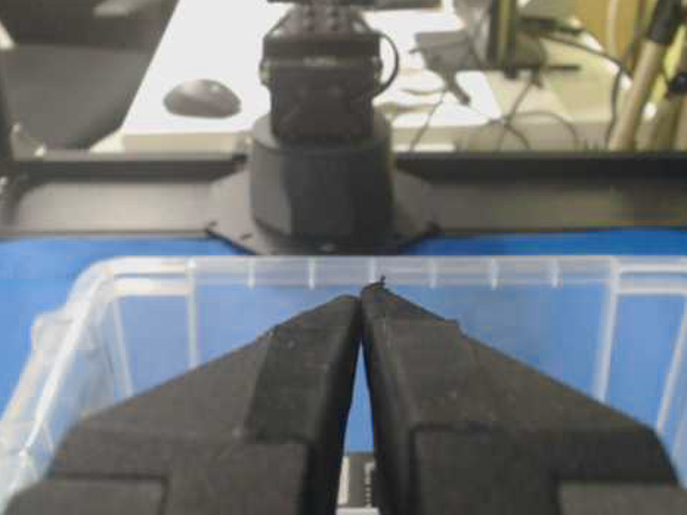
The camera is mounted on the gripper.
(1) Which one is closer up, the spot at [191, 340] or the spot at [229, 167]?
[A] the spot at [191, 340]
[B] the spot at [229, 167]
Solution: [A] the spot at [191, 340]
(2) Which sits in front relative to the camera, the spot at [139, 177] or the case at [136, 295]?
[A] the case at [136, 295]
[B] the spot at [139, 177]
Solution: [A] the case at [136, 295]
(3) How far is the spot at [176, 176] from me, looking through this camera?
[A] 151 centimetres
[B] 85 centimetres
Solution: [B] 85 centimetres
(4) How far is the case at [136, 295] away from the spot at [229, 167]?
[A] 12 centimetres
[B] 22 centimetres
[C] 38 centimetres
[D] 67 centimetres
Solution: [C] 38 centimetres
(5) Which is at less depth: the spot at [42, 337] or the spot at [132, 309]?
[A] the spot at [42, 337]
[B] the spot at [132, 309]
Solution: [A] the spot at [42, 337]
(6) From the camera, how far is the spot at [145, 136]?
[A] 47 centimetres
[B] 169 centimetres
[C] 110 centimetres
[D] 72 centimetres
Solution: [C] 110 centimetres
